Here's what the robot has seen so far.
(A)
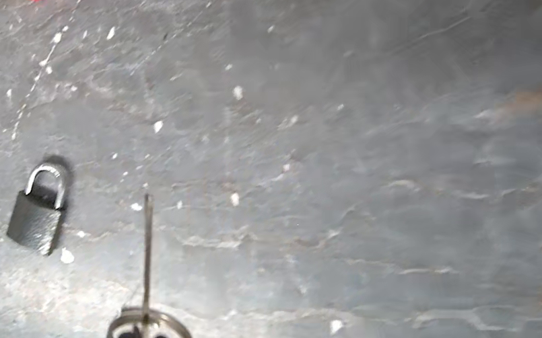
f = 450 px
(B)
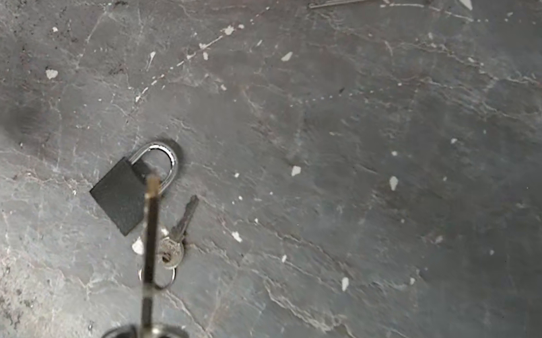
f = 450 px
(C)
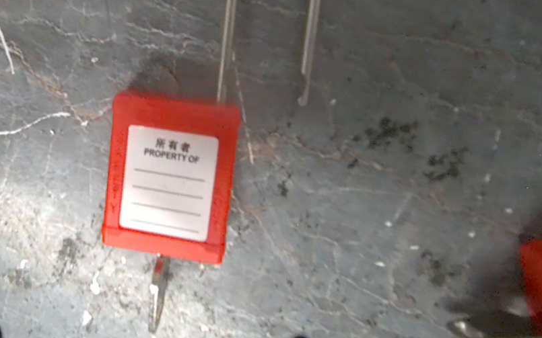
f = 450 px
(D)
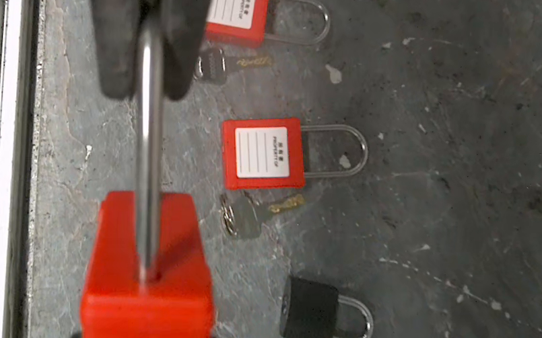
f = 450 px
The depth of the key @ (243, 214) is 11 inches.
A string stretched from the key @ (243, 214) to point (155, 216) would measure 9 inches.
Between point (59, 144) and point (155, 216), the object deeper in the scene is point (59, 144).
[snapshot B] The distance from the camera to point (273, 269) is 10 inches.
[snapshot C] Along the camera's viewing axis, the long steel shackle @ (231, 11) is 6 inches out.
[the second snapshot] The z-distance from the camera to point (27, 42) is 10 inches.
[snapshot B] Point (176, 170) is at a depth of 10 inches.
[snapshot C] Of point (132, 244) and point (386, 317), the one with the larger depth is point (386, 317).
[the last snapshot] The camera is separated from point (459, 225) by 13 inches.
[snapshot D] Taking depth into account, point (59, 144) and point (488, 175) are 10 inches apart.
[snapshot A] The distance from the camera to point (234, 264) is 11 inches.
